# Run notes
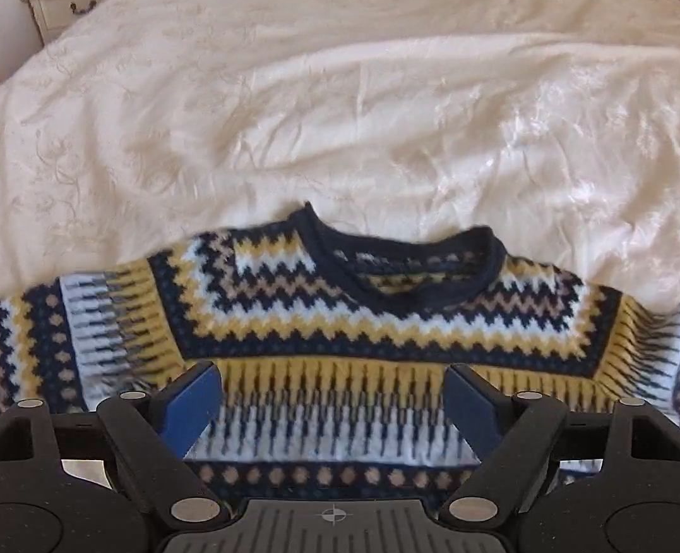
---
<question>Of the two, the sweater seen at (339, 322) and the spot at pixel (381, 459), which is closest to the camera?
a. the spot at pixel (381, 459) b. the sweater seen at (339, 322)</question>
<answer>a</answer>
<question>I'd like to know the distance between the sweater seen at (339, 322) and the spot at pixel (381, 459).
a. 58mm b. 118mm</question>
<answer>b</answer>
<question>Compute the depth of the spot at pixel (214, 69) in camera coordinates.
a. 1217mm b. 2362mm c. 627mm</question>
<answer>c</answer>
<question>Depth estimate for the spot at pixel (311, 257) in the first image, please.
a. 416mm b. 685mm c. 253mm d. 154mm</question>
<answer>a</answer>
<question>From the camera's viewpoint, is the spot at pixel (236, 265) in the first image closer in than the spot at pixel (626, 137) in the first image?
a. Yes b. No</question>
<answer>a</answer>
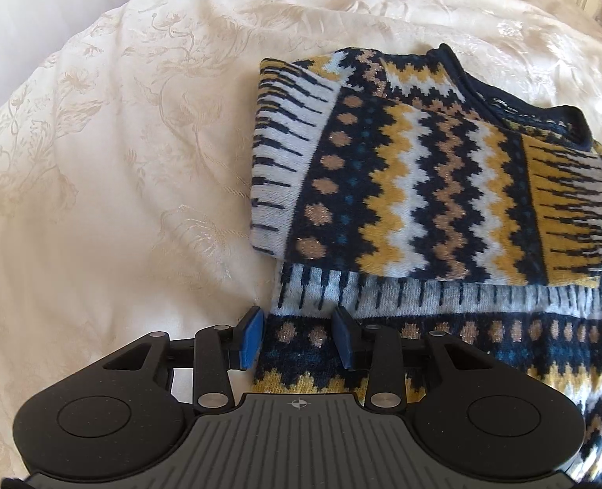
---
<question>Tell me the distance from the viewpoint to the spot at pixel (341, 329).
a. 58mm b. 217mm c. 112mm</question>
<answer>c</answer>
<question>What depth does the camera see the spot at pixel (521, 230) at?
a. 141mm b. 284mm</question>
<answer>a</answer>
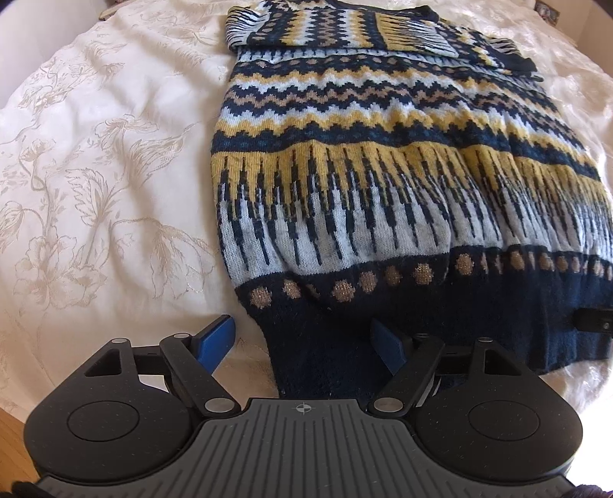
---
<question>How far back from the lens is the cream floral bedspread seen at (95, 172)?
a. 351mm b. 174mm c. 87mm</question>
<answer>b</answer>
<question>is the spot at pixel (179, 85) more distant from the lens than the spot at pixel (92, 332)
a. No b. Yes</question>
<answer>b</answer>
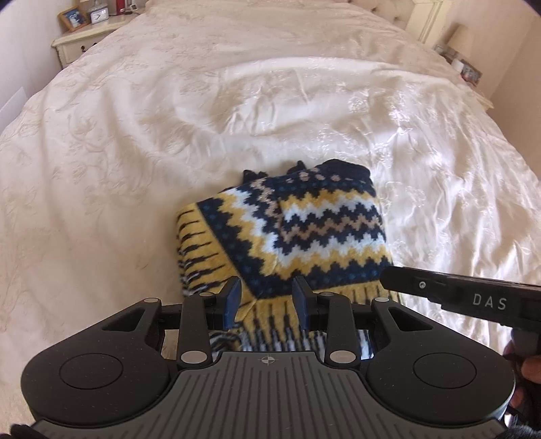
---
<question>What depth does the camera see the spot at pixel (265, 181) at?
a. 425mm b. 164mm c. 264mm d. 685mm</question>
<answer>c</answer>
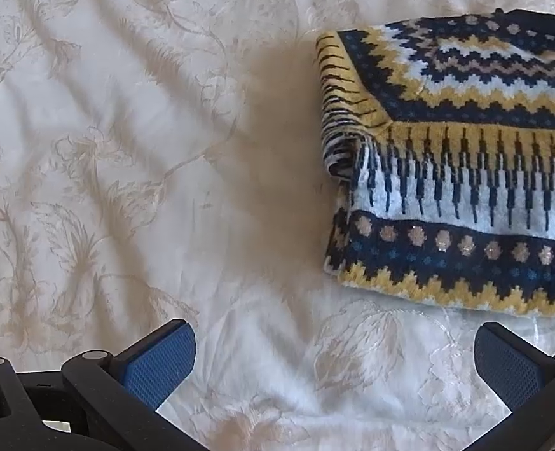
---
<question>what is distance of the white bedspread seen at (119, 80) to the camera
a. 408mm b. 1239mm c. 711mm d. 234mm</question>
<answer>a</answer>
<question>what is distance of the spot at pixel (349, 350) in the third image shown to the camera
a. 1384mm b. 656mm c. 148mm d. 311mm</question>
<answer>c</answer>
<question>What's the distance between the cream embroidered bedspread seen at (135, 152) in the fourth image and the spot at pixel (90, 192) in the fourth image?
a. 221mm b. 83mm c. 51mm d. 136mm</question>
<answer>b</answer>
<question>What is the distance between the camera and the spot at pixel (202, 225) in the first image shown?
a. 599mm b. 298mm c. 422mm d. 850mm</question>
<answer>c</answer>
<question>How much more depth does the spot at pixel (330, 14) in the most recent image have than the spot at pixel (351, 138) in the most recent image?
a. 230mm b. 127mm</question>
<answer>b</answer>
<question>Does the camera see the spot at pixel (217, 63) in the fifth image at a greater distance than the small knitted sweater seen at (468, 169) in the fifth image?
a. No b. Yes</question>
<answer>b</answer>
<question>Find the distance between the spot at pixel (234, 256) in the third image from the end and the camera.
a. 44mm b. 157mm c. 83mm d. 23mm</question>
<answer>b</answer>
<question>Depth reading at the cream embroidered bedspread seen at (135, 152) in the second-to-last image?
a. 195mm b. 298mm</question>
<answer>b</answer>
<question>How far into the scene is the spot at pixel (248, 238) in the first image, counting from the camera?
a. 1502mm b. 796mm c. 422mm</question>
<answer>c</answer>
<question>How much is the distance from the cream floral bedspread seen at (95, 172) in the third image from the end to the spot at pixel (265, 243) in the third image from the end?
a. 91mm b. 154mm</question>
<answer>b</answer>
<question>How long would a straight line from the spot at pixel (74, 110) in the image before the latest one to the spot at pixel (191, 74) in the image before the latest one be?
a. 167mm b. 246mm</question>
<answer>b</answer>
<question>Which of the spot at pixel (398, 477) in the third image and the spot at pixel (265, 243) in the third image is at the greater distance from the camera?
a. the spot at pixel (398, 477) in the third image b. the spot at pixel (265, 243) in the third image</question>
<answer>b</answer>
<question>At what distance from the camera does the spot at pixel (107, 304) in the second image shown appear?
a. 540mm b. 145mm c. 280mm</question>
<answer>b</answer>
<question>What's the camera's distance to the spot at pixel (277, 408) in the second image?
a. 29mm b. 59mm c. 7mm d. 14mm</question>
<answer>b</answer>
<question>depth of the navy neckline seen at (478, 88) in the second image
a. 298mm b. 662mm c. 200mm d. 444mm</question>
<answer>c</answer>
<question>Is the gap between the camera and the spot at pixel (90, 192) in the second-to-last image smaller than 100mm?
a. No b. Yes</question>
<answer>a</answer>
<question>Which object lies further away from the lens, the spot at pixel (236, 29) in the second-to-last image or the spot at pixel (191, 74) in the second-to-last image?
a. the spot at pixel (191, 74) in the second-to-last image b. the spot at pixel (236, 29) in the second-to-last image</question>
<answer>b</answer>
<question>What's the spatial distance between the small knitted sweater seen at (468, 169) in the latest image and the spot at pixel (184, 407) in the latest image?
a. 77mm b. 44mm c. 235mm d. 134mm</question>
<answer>c</answer>
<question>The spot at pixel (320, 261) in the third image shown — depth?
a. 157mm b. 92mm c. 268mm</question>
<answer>a</answer>
